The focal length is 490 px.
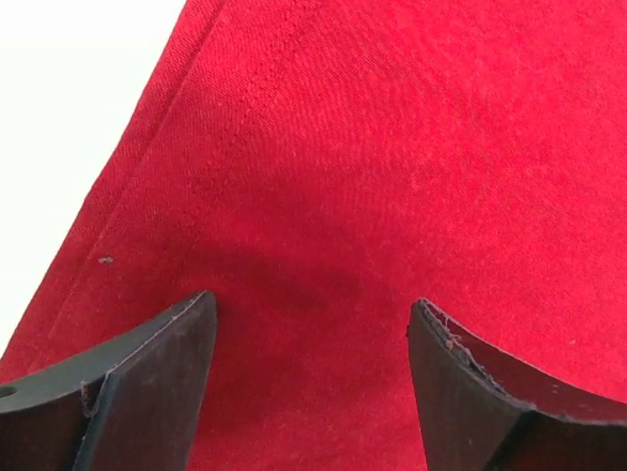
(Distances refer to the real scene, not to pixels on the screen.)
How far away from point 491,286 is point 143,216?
125 mm

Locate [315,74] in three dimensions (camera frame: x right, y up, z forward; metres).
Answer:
(0.001, 0.051, 0.156)

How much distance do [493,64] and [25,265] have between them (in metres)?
0.164

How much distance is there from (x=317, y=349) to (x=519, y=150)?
102mm

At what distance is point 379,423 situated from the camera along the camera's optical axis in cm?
17.5

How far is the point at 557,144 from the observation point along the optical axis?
180 millimetres

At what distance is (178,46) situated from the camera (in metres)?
0.144

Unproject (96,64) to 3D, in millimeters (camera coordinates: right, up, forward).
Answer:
(-61, 48, 138)

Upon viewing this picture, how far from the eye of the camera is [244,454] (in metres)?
0.164

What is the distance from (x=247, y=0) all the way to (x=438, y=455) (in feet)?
0.442

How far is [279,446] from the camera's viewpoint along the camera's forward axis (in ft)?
0.547

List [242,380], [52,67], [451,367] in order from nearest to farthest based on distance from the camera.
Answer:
[451,367] → [52,67] → [242,380]

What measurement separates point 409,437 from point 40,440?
0.479ft

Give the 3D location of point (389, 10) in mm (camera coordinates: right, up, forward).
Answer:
(25, 73, 159)

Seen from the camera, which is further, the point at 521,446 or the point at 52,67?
the point at 52,67

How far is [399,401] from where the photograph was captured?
176mm

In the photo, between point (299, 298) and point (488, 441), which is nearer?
point (488, 441)

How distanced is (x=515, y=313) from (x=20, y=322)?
0.552 ft

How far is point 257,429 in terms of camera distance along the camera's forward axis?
0.537 feet

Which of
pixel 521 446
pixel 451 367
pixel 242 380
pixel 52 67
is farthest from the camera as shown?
pixel 242 380

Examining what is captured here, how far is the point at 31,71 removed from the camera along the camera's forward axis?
0.443 ft

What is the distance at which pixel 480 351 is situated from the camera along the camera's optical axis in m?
0.096
